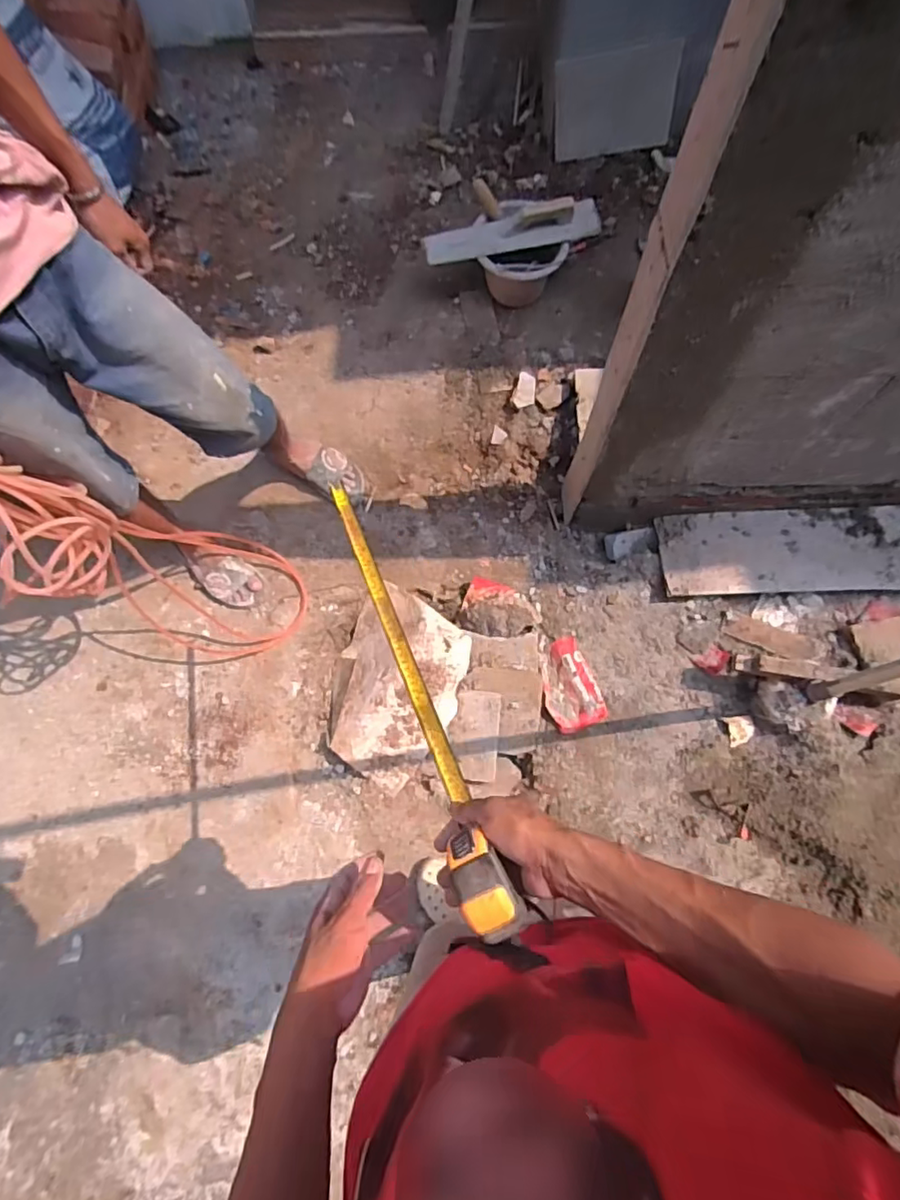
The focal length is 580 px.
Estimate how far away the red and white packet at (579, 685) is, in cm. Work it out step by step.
Edges: (550, 642), (585, 729)
Physical span ≈ 23.4 cm
Span in pixels = √((585 − 550)² + (729 − 642)²) = 94 px
Distance = focal length × physical span ÷ span in pixels = 580 × 23.4 ÷ 94 = 144.4 cm
